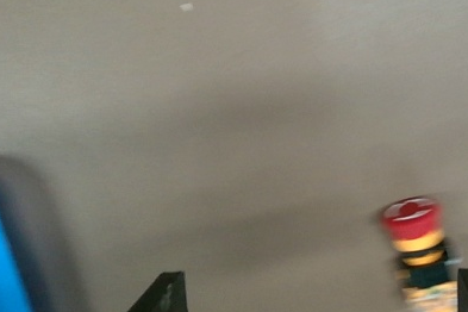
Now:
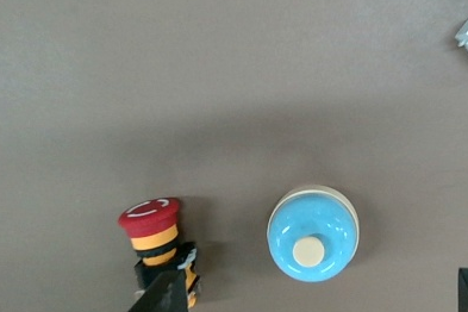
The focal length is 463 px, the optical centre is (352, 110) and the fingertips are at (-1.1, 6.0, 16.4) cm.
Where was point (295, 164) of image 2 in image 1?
out of view
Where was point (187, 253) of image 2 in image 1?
[448, 249]
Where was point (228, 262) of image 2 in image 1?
out of view
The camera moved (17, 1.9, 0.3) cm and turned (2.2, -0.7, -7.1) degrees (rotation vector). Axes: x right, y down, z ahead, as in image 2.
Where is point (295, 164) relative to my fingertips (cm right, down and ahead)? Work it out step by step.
Same point in image 1: out of view, so can't triangulate
Estimated depth ~ 32.5 cm
Right of the camera = (x - centre x) * depth / focal length = (295 - 352) * 32.5 / 463 = -4.0 cm
Down from the camera = (y - centre y) * depth / focal length = (164 - 110) * 32.5 / 463 = 3.8 cm
Offset = (right, down, depth) - fingertips = (-4.0, 3.8, 32.5) - (-1.1, 6.0, 16.4) = (-2.9, -2.2, 16.1) cm
Between the fingers? no
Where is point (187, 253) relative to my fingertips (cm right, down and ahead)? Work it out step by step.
Same point in image 1: (448, 249)
Lens distortion: small
Without the rotation = (448, 249) rotated by (-2.2, 0.7, 7.1) degrees = (436, 280)
Shift in x = 436 - 187 = 249 px
Pixels from centre = 436 - 352 = 84 px
Depth = (focal length * move right - pixels from centre * move ahead) / shift = (463 * 17 - 84 * 0.3) / 249 = (7871 - 25.2) / 249 = 7845.8 / 249 = 31.5 cm
Right of the camera = (x - centre x) * depth / focal length = (187 - 352) * 31.5 / 463 = -11.2 cm
Down from the camera = (y - centre y) * depth / focal length = (253 - 110) * 31.5 / 463 = 9.7 cm
Offset = (right, down, depth) - fingertips = (-11.2, 9.7, 31.5) - (-1.1, 6.0, 16.4) = (-10.1, 3.7, 15.1) cm
Between the fingers? no
